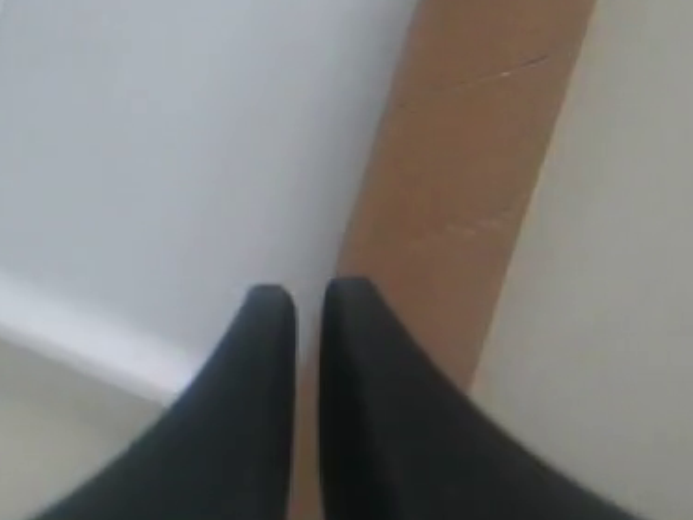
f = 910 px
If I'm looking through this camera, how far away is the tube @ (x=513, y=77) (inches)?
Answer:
9.2 in
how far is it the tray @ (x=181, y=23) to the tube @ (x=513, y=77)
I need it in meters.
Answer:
0.120 m
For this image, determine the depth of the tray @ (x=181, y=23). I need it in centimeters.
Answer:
29.5 cm
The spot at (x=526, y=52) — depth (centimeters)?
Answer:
23.2 cm
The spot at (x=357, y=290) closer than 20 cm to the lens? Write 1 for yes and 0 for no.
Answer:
1
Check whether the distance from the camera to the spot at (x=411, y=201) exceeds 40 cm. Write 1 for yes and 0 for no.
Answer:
0
